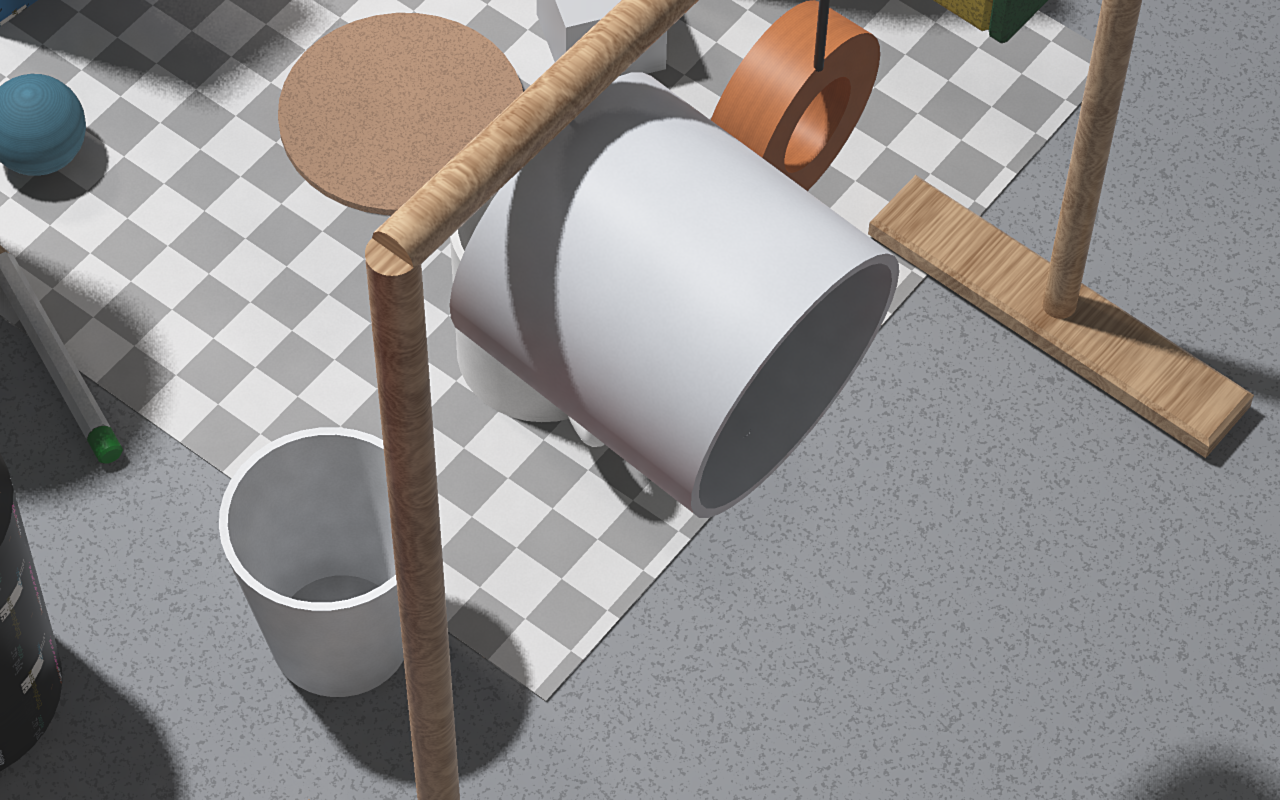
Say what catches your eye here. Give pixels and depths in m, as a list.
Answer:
- ball (39,124): 1.324 m
- coaster (390,105): 1.370 m

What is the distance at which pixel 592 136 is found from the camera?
840mm

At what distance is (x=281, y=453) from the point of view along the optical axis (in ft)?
3.915

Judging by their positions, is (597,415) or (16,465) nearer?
(597,415)

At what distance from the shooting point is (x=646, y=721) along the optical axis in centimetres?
123.0

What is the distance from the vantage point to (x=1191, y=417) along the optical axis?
4.221 ft

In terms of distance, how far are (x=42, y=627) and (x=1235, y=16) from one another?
0.555m

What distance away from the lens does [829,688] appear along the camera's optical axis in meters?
1.238

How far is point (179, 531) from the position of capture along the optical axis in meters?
1.270

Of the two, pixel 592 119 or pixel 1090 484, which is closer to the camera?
pixel 592 119

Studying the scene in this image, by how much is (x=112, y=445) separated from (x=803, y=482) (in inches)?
10.16

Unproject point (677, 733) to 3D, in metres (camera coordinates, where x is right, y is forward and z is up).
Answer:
(0.013, 1.228, -0.119)

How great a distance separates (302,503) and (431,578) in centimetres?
29.6

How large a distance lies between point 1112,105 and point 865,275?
0.348 metres

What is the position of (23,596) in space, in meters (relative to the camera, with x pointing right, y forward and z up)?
(-0.207, 1.152, -0.066)

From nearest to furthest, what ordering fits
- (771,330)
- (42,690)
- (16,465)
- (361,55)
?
(771,330)
(42,690)
(16,465)
(361,55)

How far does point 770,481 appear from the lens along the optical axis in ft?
4.215

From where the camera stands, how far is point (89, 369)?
130.6 cm
